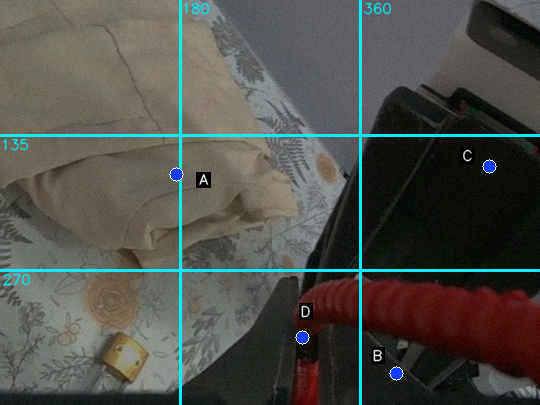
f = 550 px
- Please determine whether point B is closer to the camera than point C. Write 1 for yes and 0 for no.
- 1
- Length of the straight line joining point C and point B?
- roughly 122 mm
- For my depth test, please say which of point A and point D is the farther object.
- Point A sits farther back.
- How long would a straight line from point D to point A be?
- About 326 mm, straight-line.
